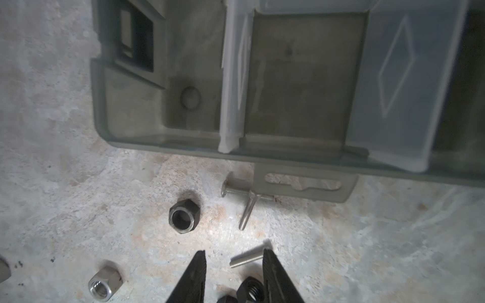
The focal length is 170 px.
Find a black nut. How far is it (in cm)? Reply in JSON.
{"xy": [184, 215], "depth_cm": 13.0}
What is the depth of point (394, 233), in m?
0.114
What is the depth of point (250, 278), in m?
0.136
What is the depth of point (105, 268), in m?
0.162
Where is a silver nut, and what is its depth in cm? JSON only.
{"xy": [105, 283], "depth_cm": 15.3}
